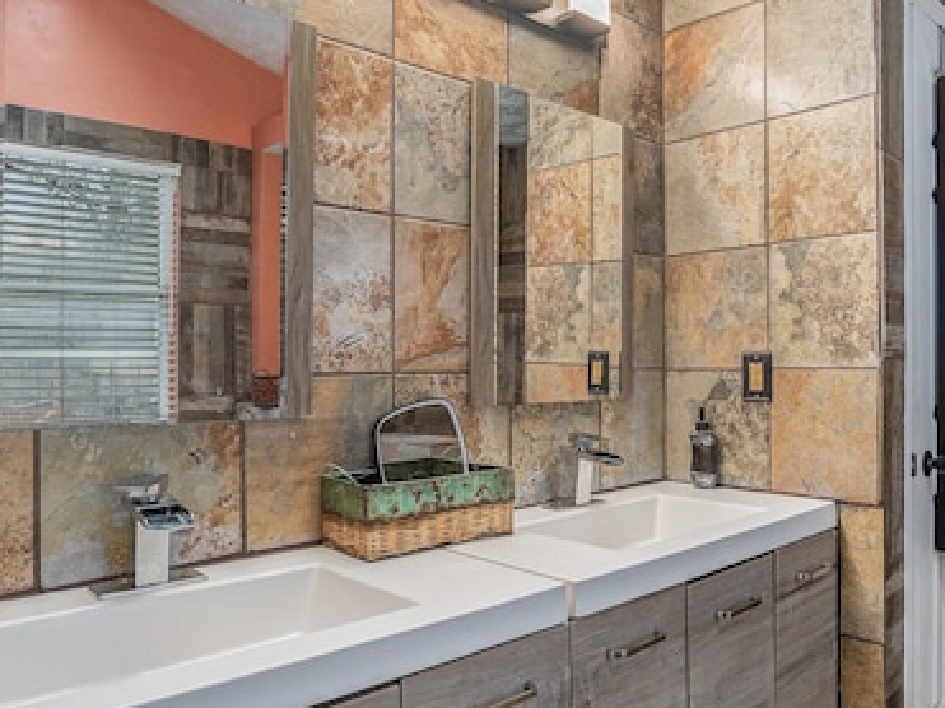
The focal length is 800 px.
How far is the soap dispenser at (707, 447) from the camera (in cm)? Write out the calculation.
Edges: (704, 406), (704, 488)
Physical size ≈ 23.5 cm
Size in the image = 488 − 406 = 82 px
Depth = focal length × physical size ÷ size in the image = 800 × 23.5 ÷ 82 = 229.3 cm
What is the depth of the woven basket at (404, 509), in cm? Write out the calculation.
Edges: (320, 516), (514, 500)
Physical size ≈ 38.2 cm
Size in the image = √((514 − 320)² + (516 − 500)²) = 195 px
Depth = focal length × physical size ÷ size in the image = 800 × 38.2 ÷ 195 = 156.7 cm
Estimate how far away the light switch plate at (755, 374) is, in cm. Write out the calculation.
Edges: (757, 351), (757, 402)
Physical size ≈ 14.0 cm
Size in the image = 402 − 351 = 51 px
Depth = focal length × physical size ÷ size in the image = 800 × 14.0 ÷ 51 = 219.6 cm
